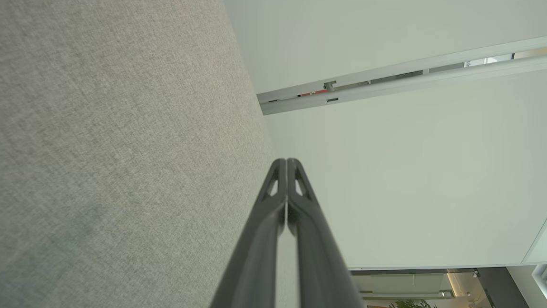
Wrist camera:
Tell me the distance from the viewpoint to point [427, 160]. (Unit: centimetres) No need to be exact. 78 cm
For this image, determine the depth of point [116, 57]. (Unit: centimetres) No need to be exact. 16 cm
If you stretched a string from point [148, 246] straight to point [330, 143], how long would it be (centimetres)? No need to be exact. 69 cm
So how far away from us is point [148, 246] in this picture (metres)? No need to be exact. 0.16 m
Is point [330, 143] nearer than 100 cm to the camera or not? yes
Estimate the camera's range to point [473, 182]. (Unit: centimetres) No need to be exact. 80 cm
